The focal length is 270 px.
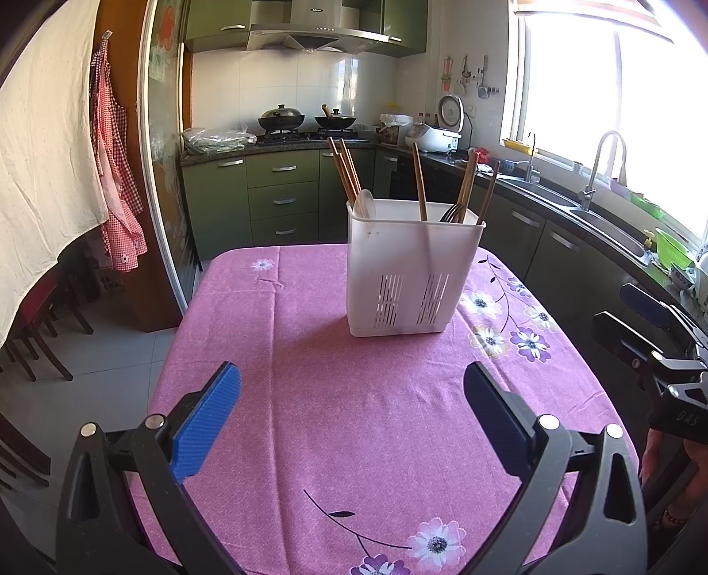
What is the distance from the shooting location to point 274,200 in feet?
5.39

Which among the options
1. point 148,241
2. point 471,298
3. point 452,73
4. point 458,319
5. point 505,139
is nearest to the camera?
point 458,319

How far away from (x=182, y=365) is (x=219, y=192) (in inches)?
59.06

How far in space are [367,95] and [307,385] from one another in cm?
242.3

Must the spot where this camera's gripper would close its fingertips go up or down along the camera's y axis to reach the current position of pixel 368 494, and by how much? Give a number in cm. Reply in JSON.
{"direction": "down", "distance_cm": 13.9}

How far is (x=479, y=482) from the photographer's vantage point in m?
0.18

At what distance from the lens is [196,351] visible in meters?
0.30

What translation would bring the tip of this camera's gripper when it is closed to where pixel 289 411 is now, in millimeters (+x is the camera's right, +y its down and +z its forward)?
(-62, 87, 118)

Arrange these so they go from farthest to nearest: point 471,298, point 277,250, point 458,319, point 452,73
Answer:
point 452,73 > point 277,250 > point 471,298 > point 458,319

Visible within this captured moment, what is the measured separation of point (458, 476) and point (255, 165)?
5.611ft

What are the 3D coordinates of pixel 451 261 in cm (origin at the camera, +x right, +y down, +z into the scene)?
(10.7, -3.0, 27.7)

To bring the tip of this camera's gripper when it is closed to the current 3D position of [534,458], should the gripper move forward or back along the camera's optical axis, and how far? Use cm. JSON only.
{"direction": "back", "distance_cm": 7.7}

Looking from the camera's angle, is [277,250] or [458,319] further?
[277,250]

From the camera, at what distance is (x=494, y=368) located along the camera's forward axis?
30.0 centimetres

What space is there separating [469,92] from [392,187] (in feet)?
3.11

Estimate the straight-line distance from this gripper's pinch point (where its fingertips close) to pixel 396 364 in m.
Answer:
0.19

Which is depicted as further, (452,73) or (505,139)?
(452,73)

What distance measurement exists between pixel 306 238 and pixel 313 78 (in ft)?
4.37

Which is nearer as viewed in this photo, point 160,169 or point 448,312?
point 448,312

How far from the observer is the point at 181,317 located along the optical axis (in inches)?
48.05

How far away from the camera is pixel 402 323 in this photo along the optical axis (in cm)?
32.9

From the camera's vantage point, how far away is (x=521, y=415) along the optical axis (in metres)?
0.07

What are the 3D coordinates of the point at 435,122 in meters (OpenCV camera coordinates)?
(0.618, -1.242, 1.674)

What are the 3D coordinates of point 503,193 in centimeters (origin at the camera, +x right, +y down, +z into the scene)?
(58.7, -37.4, 88.7)

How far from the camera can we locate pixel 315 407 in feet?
0.84

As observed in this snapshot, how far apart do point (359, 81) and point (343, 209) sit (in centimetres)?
120.9

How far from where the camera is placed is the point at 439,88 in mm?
1581
